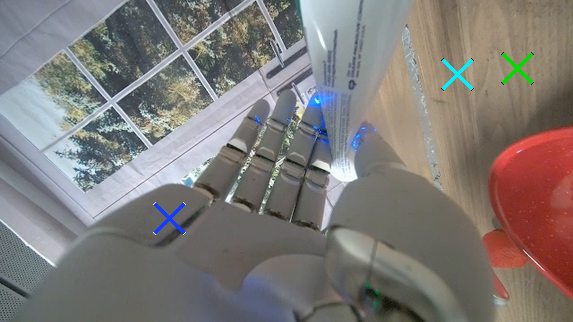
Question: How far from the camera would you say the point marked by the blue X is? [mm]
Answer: About 64mm from the camera.

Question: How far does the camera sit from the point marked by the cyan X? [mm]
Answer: The camera is 227mm from the point marked by the cyan X.

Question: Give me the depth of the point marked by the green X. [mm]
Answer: I'd say 175mm.

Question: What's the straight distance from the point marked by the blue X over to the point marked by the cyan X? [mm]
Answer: 302mm

